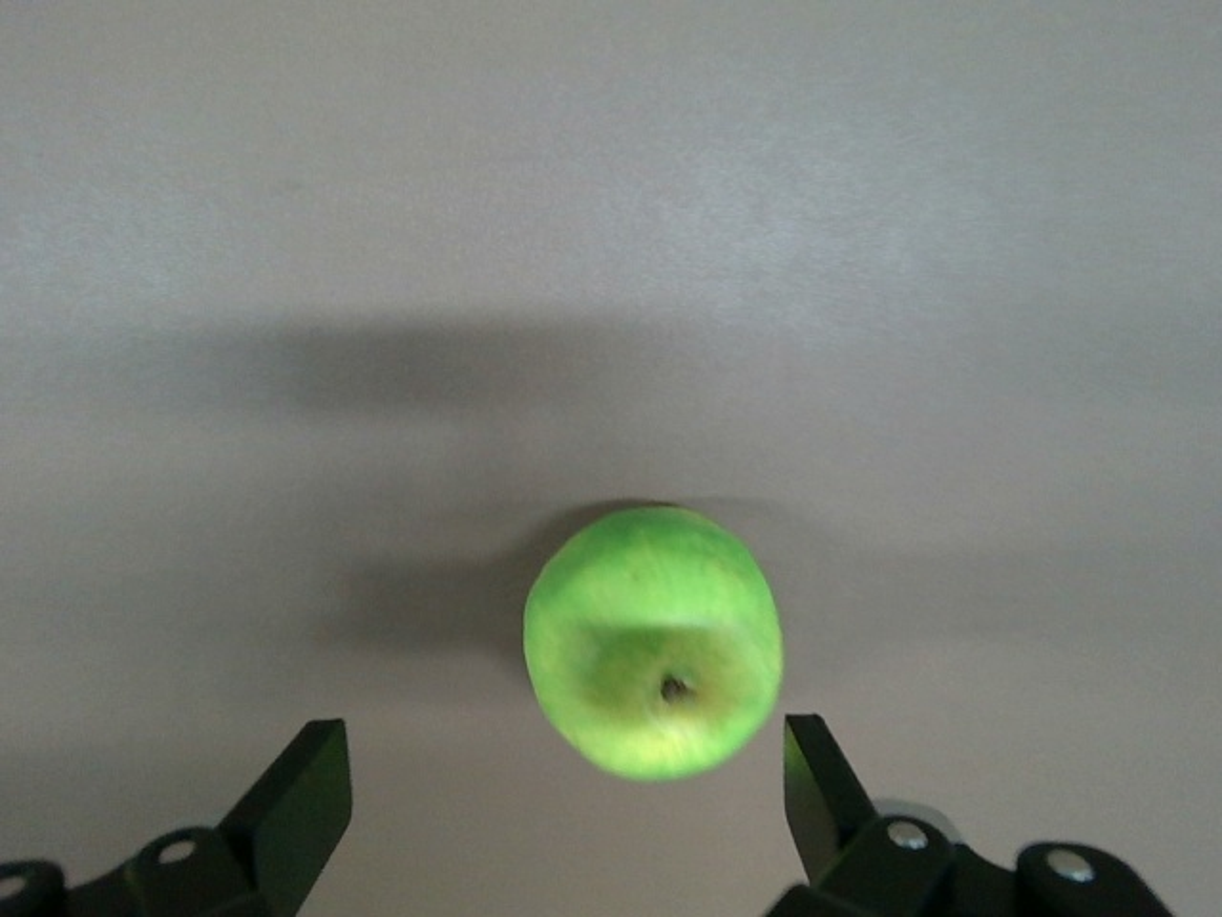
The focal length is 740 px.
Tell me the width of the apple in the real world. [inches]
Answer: Maybe 2.9 inches.
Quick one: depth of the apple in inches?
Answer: It's roughly 7.8 inches from the lens.
